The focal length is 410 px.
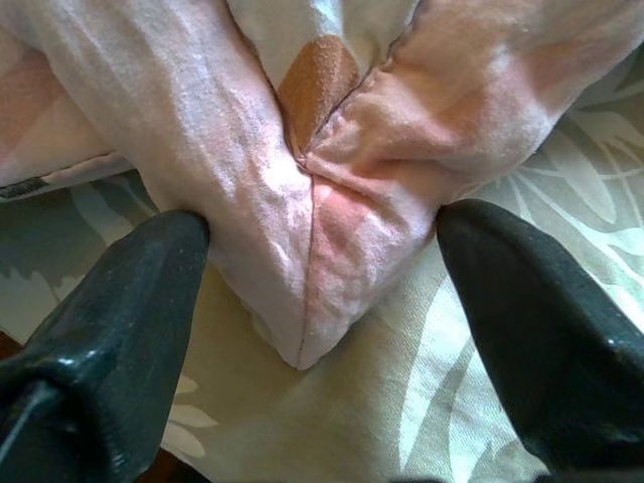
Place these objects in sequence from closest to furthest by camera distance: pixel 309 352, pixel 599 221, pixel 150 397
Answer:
pixel 150 397
pixel 309 352
pixel 599 221

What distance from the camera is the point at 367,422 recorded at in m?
0.121

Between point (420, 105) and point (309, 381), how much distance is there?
3.51 inches

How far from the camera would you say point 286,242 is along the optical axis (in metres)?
0.093

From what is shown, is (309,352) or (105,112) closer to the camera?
(105,112)

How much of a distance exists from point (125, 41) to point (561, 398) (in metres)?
0.099

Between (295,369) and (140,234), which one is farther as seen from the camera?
(295,369)

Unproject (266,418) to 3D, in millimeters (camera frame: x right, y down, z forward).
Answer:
(-16, 56, 125)

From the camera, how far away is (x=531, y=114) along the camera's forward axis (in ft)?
0.275

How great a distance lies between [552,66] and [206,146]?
7.2 cm

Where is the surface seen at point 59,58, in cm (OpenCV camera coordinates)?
(-5.0, -3.5, 7.8)

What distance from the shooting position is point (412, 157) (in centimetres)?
8.8

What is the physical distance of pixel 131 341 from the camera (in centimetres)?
6.0

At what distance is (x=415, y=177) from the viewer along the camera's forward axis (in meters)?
0.093

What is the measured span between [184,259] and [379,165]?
0.047m

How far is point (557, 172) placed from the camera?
0.456 feet

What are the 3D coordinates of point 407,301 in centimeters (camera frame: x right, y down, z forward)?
(2.8, 2.0, 12.9)

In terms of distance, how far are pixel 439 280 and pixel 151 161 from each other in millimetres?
92

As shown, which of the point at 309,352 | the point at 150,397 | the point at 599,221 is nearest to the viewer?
the point at 150,397

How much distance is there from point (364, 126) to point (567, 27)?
0.043 metres

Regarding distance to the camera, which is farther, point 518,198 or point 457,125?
point 518,198

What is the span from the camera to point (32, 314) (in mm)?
138

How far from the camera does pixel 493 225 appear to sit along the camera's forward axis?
0.262ft
